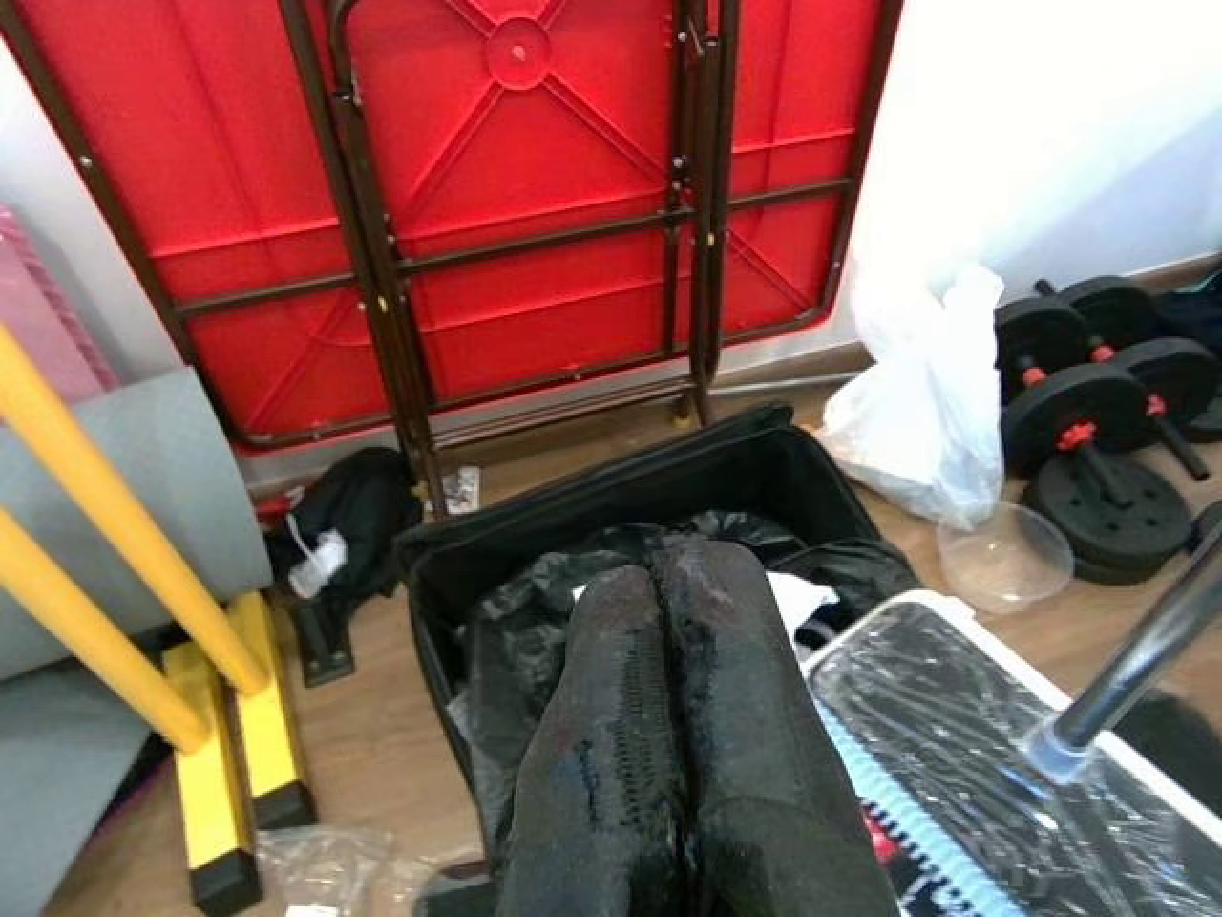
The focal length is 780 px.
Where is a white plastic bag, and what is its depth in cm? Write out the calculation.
Position in the image: (909, 428)
Edge pixels: (909, 284), (911, 511)
Size in the image = √((911 − 909)² + (511 − 284)²) = 227 px
True size ≈ 33.4 cm
Depth = focal length × true size ÷ size in the image = 780 × 33.4 ÷ 227 = 114.8 cm
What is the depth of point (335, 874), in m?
0.830
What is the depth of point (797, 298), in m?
1.133
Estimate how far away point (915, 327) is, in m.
1.100
